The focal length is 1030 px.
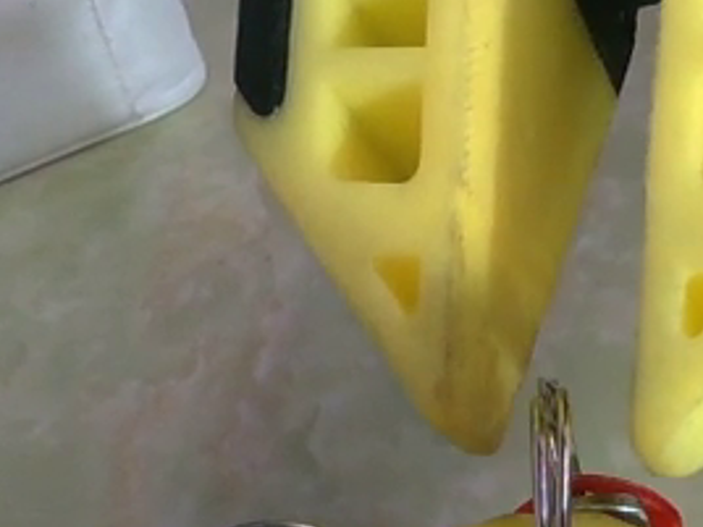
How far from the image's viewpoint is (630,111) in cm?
44.0

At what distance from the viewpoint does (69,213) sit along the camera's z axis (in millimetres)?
480

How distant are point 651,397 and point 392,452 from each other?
0.800ft

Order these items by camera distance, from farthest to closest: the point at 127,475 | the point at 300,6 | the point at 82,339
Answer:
the point at 82,339, the point at 127,475, the point at 300,6

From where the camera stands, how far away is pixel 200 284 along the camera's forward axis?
41.6 cm

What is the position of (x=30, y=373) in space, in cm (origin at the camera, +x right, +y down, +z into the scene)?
(-11.2, 3.8, 39.7)

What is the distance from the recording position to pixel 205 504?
0.327 meters

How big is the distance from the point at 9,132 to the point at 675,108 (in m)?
0.459

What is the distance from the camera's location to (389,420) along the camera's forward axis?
1.097 ft

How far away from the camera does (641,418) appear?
0.278ft

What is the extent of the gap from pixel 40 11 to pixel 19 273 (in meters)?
0.121

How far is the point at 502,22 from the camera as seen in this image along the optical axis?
10.3 centimetres

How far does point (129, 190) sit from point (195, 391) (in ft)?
0.488

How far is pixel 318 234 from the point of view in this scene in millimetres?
103

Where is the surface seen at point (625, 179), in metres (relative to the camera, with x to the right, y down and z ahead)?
(0.111, -0.034, 0.406)

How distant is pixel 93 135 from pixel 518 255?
1.457ft

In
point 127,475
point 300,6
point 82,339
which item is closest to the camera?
point 300,6

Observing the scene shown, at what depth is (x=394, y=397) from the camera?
0.342m

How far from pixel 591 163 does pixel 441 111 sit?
4.2 centimetres

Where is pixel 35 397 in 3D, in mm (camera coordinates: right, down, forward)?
(-107, 45, 385)

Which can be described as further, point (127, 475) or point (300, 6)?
point (127, 475)
